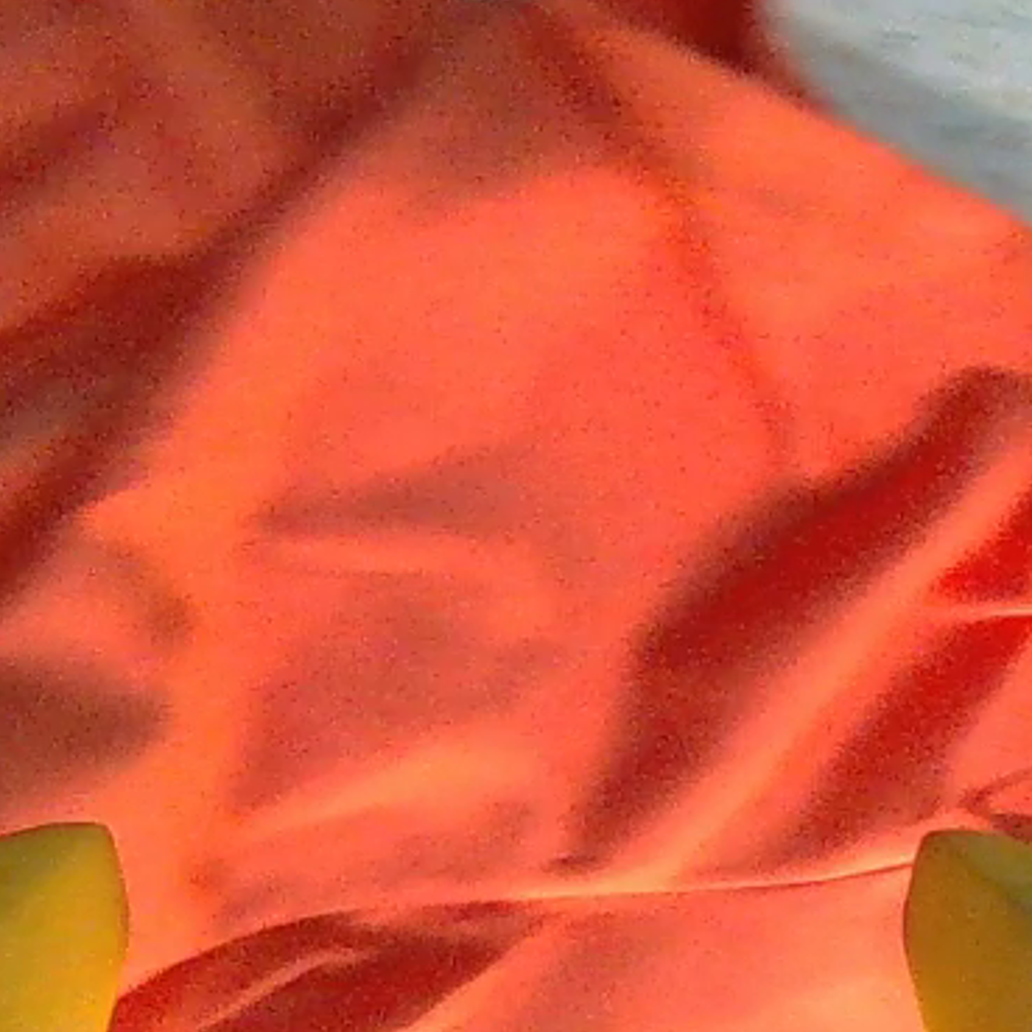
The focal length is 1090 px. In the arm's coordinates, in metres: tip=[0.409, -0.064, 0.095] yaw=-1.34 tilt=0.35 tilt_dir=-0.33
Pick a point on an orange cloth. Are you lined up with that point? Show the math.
Orange cloth: at (376, 440)
Spot straight below the gripper: (425, 635)
Offset right in the picture ≈ -0.007 m
Offset up in the picture ≈ 0.028 m
Picture right, in the arm's axes = (cos(yaw), sin(yaw)) = (cos(-1.34), sin(-1.34)) = (0.229, -0.973)
Picture up, in the arm's axes = (-sin(yaw), cos(yaw)) = (0.973, 0.229)
Move = offset right × picture right + offset up × picture up = -0.007 × (0.229, -0.973) + 0.028 × (0.973, 0.229) = (0.026, 0.013) m
Goal = tip + move = (0.409, -0.064) + (0.026, 0.013) = (0.435, -0.051) m
Length of the move = √(0.026² + 0.013²) = 0.029 m
Lined up (within 0.02 m)? 0.029 ≥ 0.02, so no
